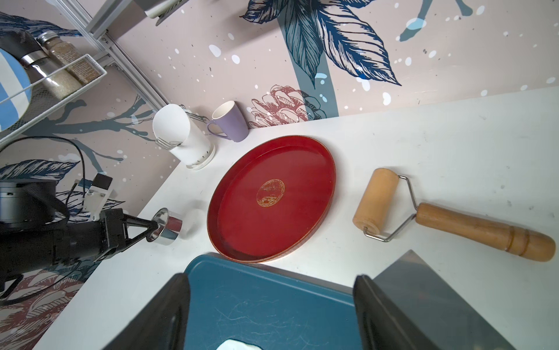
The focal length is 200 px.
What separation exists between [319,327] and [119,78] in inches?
33.63

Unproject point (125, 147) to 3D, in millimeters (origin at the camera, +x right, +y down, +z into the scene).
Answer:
(-531, -80, 669)

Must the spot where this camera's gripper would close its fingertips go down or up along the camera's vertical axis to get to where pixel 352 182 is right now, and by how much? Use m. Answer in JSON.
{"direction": "up", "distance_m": 0.033}

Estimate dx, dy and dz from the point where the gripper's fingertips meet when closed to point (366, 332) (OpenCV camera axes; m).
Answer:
(0.031, 0.004, -0.023)

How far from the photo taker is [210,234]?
411 mm

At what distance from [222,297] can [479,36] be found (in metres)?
0.601

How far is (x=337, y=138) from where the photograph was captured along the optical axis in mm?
465

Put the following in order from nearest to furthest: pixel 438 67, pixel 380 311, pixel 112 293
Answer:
1. pixel 380 311
2. pixel 438 67
3. pixel 112 293

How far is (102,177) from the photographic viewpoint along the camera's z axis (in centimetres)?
38.6

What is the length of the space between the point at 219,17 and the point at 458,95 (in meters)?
0.545

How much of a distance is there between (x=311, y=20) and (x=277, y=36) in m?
0.085

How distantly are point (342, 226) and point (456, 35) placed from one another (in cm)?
36.9

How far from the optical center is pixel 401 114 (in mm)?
424

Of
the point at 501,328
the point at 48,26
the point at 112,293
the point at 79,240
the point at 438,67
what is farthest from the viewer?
the point at 48,26

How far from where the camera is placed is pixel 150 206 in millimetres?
645

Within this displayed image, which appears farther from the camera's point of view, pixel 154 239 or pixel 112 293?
pixel 112 293

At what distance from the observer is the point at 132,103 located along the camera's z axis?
68.2cm

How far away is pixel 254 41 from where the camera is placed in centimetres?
47.9

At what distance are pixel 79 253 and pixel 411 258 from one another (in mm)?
504

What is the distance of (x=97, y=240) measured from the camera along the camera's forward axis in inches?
13.34

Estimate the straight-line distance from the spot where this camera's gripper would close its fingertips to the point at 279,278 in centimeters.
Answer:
24.0

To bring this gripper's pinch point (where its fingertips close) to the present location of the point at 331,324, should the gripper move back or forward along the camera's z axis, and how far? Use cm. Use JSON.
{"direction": "forward", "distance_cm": 15.4}

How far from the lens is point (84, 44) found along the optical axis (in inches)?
22.47

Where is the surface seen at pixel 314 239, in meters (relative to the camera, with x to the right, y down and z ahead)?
(0.058, 0.105, 0.333)

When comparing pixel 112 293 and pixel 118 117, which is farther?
pixel 118 117

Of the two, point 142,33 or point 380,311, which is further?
point 142,33

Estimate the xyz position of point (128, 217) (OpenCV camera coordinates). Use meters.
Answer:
(-0.303, 0.082, 0.390)
